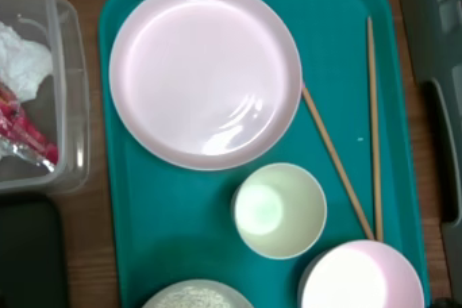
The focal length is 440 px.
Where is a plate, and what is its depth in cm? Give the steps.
Position in the image: (206, 70)
Endpoints: (110, 75), (300, 75)
Apparent size = 300 - 110 = 190 px
True size: about 18.4 cm
Distance from the camera = focal length * true size / apparent size = 440 * 18.4 / 190 = 42.6 cm
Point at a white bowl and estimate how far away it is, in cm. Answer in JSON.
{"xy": [361, 288], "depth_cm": 44.1}
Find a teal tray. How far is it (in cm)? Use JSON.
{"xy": [181, 245], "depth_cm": 42.3}
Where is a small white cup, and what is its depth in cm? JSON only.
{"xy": [280, 203], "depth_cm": 43.0}
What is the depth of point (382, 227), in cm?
44.8
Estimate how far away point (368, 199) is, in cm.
45.3
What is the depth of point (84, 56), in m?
0.423
